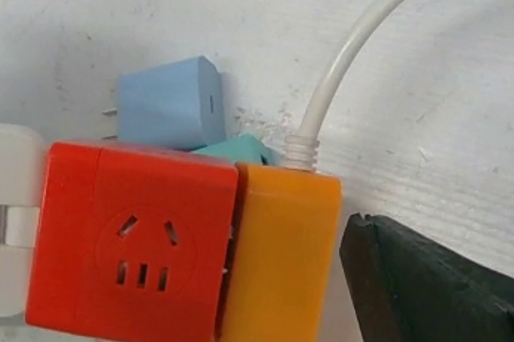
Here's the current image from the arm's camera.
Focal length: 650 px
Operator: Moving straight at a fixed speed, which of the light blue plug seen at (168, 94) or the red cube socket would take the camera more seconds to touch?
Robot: the light blue plug
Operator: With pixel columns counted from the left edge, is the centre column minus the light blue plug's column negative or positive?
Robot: positive
